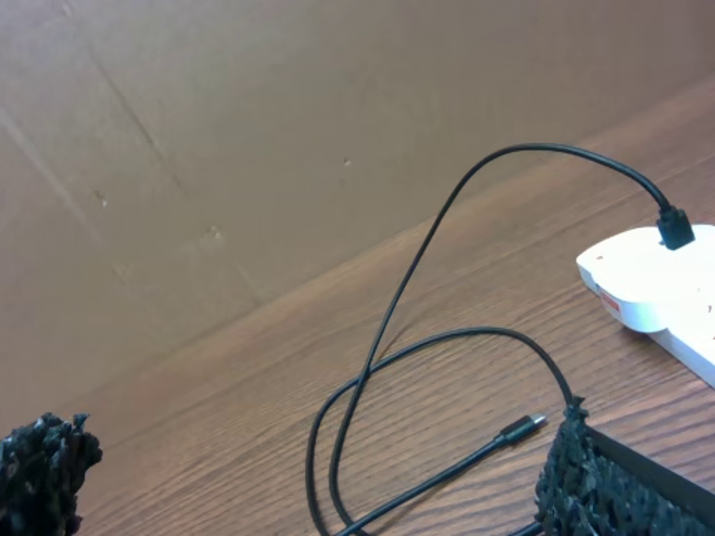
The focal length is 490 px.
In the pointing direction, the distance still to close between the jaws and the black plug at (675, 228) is 183 millimeters.
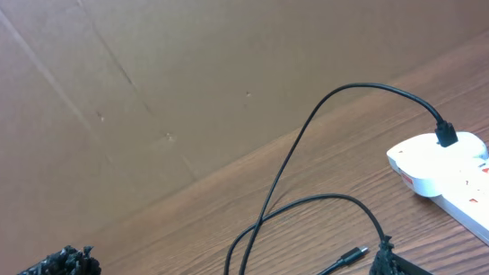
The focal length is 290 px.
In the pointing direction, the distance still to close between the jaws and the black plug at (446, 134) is 183 millimeters.
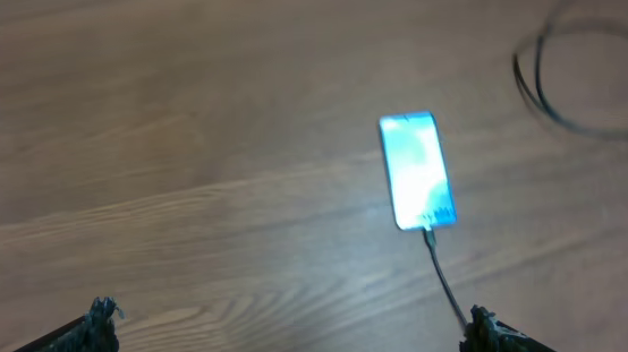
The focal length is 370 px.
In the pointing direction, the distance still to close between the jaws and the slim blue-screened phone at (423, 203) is 363 millimeters.
